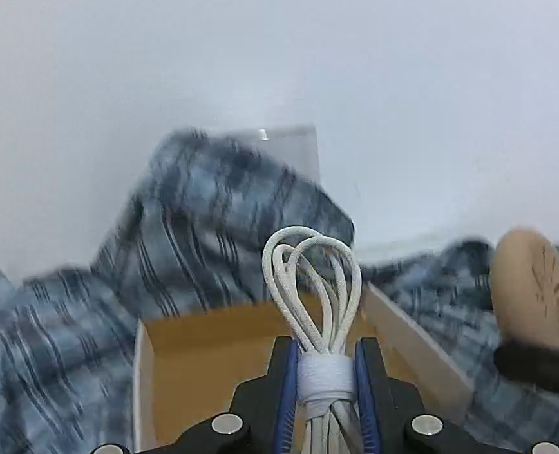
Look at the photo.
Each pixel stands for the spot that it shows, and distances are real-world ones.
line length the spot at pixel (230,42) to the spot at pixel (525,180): 60.7 cm
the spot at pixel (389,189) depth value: 59.8 cm
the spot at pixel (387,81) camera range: 54.2 cm
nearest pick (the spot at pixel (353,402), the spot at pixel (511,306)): The spot at pixel (353,402)
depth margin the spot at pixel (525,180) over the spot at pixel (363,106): 13.3 cm
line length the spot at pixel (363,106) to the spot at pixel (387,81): 5.5 cm
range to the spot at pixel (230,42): 46.9 cm
